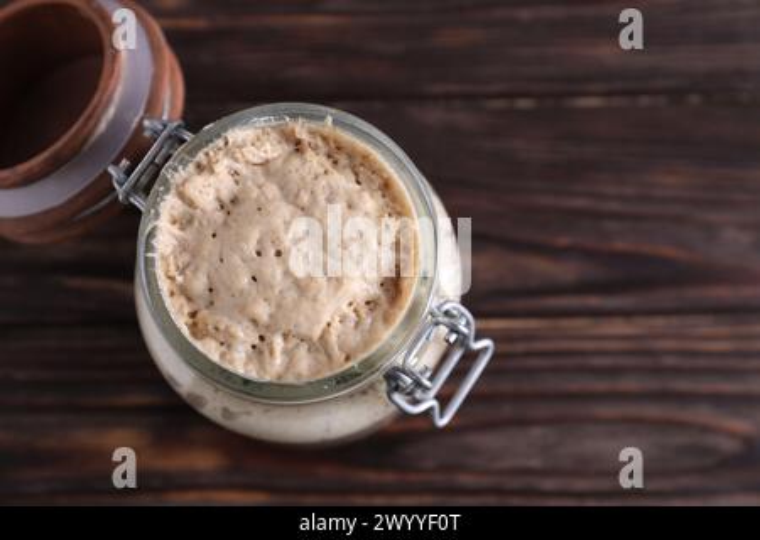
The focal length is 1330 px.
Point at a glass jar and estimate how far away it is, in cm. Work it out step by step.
Location: (348, 387)
Edge pixels: (112, 171), (460, 404)
Apparent span = √((460 − 112)² + (404 − 171)²) = 419 px
Physical span ≈ 13.9 cm
Distance from the camera = focal length × physical span ÷ apparent span = 1330 × 13.9 ÷ 419 = 44.1 cm
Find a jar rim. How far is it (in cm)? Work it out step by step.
Location: (399, 329)
Edge pixels: (240, 394), (355, 117)
Apparent span = √((355 − 240)² + (394 − 117)²) = 300 px
Physical span ≈ 9.5 cm
Distance from the camera = focal length × physical span ÷ apparent span = 1330 × 9.5 ÷ 300 = 42.1 cm
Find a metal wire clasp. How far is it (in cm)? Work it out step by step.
Location: (423, 378)
Edge pixels: (409, 412), (470, 314)
Apparent span = √((470 − 409)² + (412 − 314)²) = 115 px
Physical span ≈ 3.8 cm
Distance from the camera = focal length × physical span ÷ apparent span = 1330 × 3.8 ÷ 115 = 43.9 cm
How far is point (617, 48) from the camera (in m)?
0.555
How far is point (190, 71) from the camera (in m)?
0.554
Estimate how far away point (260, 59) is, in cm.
55.4
